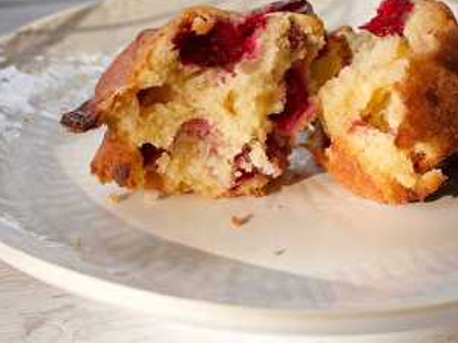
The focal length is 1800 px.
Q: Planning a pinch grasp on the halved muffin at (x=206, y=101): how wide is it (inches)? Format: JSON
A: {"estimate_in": 2.6}
